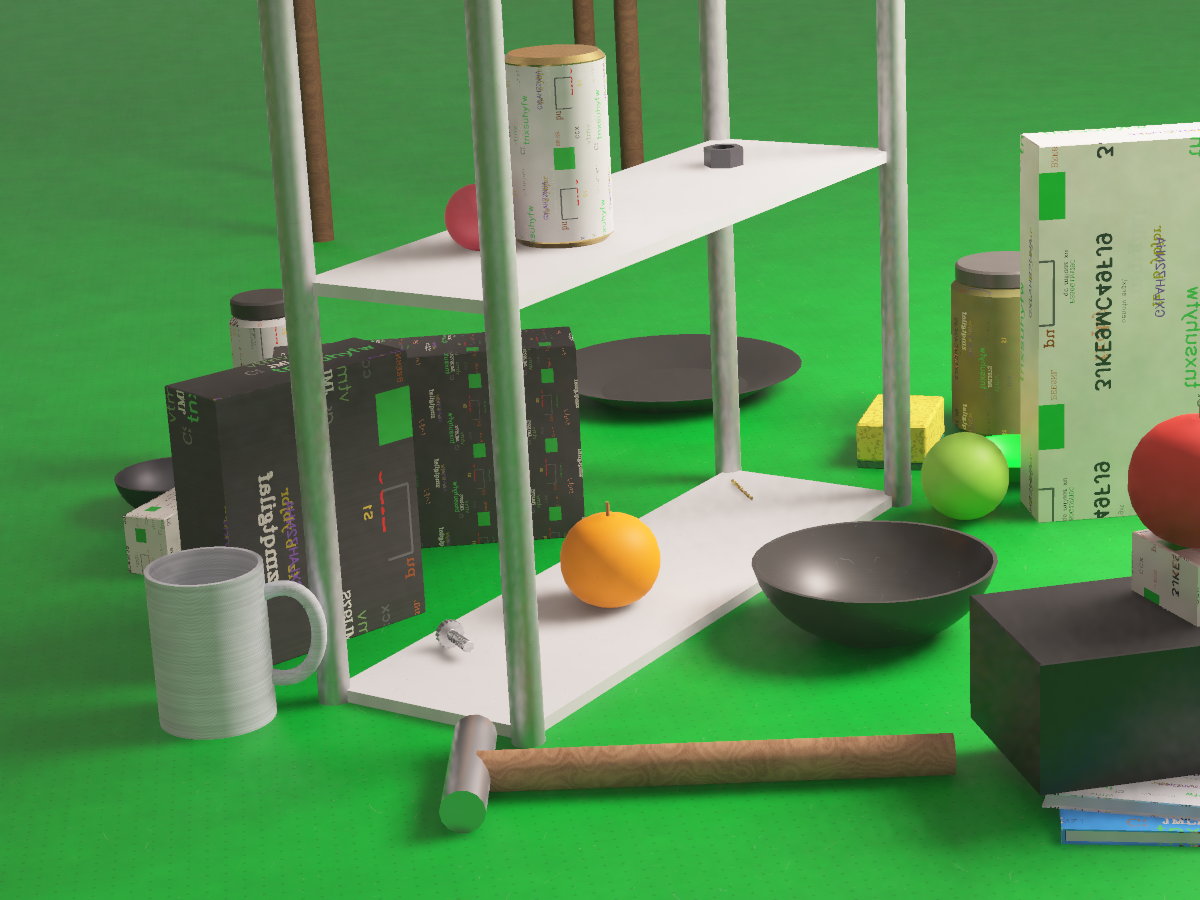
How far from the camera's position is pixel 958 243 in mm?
2837

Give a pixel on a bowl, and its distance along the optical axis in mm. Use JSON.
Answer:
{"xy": [874, 575], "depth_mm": 1765}

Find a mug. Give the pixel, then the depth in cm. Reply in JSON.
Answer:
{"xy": [220, 641], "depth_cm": 157.0}

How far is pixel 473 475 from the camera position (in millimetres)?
1906

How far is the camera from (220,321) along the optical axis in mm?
2654

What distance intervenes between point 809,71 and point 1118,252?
2309 mm

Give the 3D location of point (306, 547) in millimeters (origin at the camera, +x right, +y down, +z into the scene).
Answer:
(-187, 62, 1604)

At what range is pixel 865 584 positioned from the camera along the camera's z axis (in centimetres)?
176.2

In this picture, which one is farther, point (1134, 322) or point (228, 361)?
point (228, 361)

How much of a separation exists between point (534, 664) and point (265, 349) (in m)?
0.63

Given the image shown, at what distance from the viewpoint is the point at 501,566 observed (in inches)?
59.88

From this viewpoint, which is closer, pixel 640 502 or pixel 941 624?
pixel 941 624

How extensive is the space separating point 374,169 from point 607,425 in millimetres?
1334

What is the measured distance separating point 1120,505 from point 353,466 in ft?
1.95

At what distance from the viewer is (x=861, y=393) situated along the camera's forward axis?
2.27 metres

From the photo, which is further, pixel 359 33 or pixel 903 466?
pixel 359 33

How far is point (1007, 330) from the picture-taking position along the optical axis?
81.88 inches

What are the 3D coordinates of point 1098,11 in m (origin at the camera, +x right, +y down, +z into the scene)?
(0.916, -0.806, 4.630)

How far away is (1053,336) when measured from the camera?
1.86 meters
